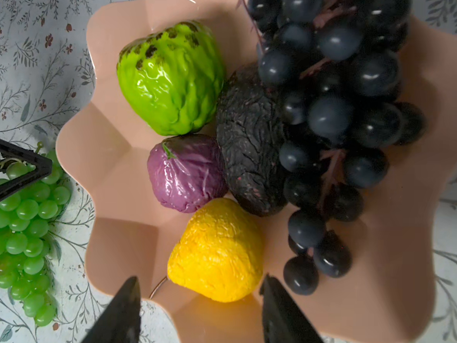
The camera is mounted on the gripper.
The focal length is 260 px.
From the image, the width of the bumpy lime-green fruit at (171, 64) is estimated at 3 inches.
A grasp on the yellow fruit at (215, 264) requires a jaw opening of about 2 inches.
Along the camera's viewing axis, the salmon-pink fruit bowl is 5 inches out.
